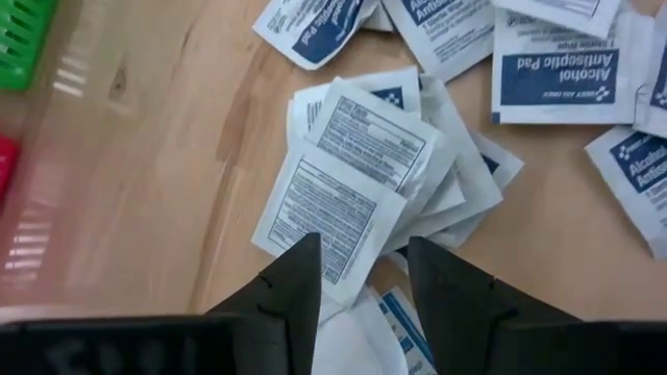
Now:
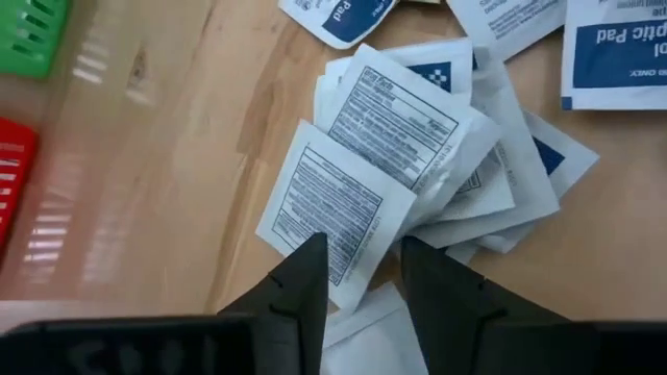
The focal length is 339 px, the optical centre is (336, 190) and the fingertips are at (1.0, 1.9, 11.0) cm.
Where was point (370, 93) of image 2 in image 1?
[348, 119]
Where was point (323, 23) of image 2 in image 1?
[293, 45]
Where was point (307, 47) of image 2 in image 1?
[279, 66]
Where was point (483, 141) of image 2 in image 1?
[446, 156]
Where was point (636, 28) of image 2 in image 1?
[546, 58]
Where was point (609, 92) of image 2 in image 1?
[527, 109]
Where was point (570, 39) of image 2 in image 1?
[497, 65]
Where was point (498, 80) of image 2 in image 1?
[441, 98]
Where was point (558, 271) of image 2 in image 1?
[500, 259]
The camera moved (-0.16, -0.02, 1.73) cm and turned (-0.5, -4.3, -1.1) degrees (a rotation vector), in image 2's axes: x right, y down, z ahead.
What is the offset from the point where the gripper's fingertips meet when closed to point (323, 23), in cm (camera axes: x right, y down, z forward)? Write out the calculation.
Match in image 1: (293, 45)
Lens distortion: small
With the camera's turn undone = (293, 45) rotated by (0.5, 4.3, 1.1) degrees = (321, 42)
Shift in y = 42 - 23 = 19 px
Pixels from centre = 42 - 190 = -148 px
Depth = (focal length * move down - pixels from centre * move ahead) / shift = (339 * (-0.02) - (-148) * 1.73) / 19 = (-6.78 - (-256.04)) / 19 = 249.26 / 19 = 13.1 cm
Right of the camera = (x - centre x) * depth / focal length = (323 - 336) * 13.1 / 339 = -0.5 cm
Down from the camera = (y - centre y) * depth / focal length = (23 - 190) * 13.1 / 339 = -6.5 cm
From the fingertips = (right, down, depth) - fingertips = (-0.5, -6.5, 13.1) - (1.0, 1.9, 11.0) = (-1.5, -8.4, 2.1) cm
Between the fingers? no
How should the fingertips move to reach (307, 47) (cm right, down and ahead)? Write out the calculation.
Match in image 1: (279, 66)
Lens distortion: small
With the camera's turn undone = (279, 66) rotated by (0.5, 4.3, 1.1) degrees = (307, 63)
Shift in y = 63 - 47 = 16 px
Pixels from centre = 63 - 190 = -127 px
Depth = (focal length * move down - pixels from centre * move ahead) / shift = (339 * (-0.02) - (-127) * 1.73) / 16 = (-6.78 - (-219.71)) / 16 = 212.93 / 16 = 13.3 cm
Right of the camera = (x - centre x) * depth / focal length = (307 - 336) * 13.3 / 339 = -1.1 cm
Down from the camera = (y - centre y) * depth / focal length = (47 - 190) * 13.3 / 339 = -5.6 cm
From the fingertips = (right, down, depth) - fingertips = (-1.1, -5.6, 13.3) - (1.0, 1.9, 11.0) = (-2.1, -7.5, 2.3) cm
Between the fingers? no
